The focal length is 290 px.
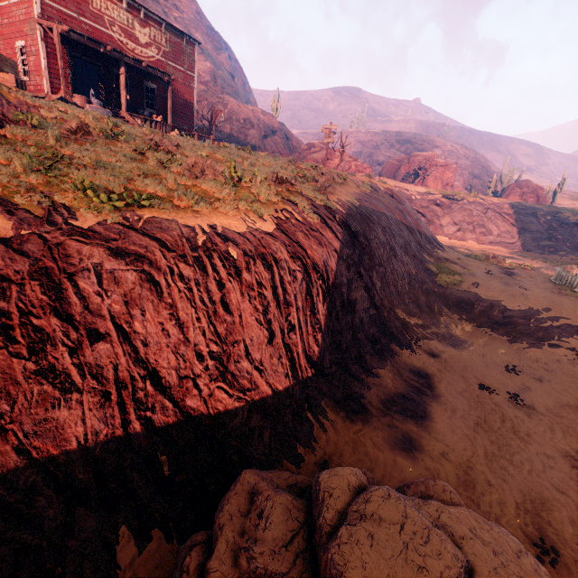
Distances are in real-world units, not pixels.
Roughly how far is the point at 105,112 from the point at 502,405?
68.5 feet

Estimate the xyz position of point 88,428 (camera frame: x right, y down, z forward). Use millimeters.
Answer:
(-3242, 2261, 4684)

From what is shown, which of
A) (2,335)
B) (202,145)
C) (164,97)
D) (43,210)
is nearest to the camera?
(2,335)

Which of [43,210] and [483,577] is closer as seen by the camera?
[483,577]

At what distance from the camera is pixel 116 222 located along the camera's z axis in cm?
598

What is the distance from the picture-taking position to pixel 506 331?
14266 mm

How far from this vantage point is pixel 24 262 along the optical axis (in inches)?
191

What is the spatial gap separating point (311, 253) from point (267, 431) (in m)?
5.05

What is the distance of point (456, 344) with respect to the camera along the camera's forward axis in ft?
42.6

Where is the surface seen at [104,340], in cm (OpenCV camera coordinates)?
(-319, 88, 499)

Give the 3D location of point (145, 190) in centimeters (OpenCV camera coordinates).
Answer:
(-382, -264, 771)

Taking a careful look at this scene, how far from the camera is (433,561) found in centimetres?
337

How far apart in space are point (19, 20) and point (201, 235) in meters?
18.7

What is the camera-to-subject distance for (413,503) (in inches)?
163

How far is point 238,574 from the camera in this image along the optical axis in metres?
3.37

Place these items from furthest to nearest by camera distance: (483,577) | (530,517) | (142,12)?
(142,12) > (530,517) > (483,577)

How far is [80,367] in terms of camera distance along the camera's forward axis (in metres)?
4.76

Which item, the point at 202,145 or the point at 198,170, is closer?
the point at 198,170

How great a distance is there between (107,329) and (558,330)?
690 inches

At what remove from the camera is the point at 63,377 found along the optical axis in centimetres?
461

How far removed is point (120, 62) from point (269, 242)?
53.7ft

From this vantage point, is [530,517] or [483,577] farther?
[530,517]

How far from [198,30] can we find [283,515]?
68.0 metres
